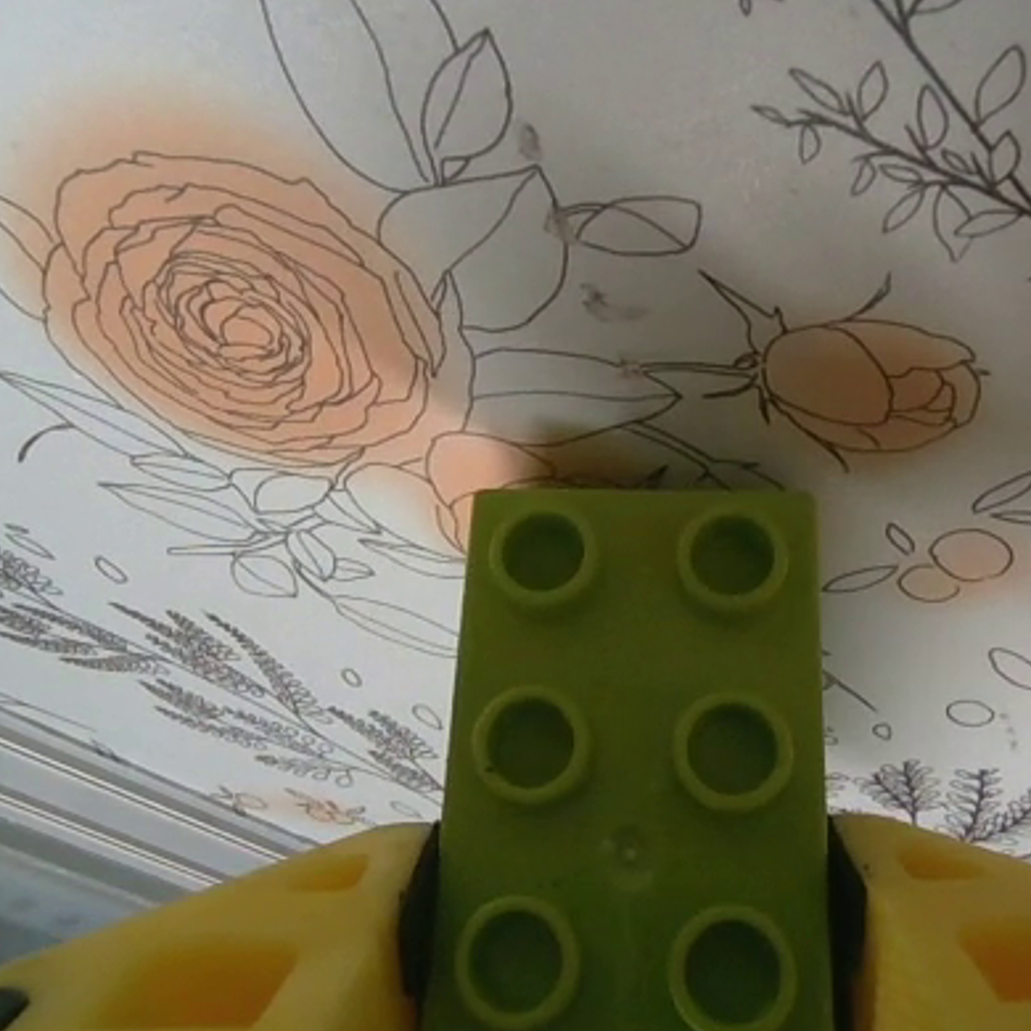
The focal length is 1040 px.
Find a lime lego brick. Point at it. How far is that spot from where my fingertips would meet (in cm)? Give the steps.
Where the fingertips would meet: pixel (631, 865), depth ≈ 9.3 cm
Lime lego brick: pixel (630, 916), depth ≈ 8.2 cm
Ahead = object depth - fingertip depth = 8.2 - 9.3 = -1.1 cm
Right of the fingertips ≈ 0.0 cm
Down from the fingertips ≈ 0.0 cm
Distance = √(ahead² + right² + down²) = √((-1.1)² + 0.0² + 0.0²) = 1.1 cm
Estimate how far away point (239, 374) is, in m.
0.101
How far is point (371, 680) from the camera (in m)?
0.145
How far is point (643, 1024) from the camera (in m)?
0.080
